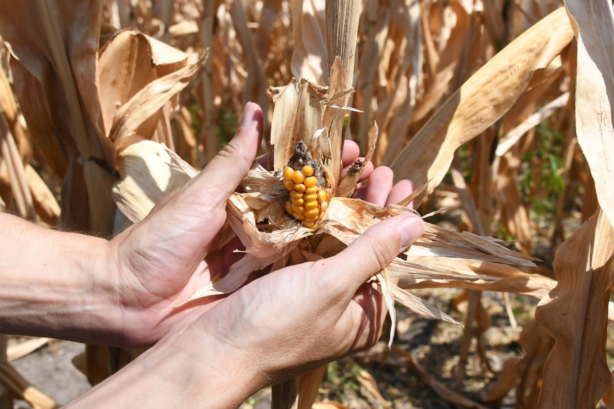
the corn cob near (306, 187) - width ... 2.8 cm
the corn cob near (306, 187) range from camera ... 40.8 cm
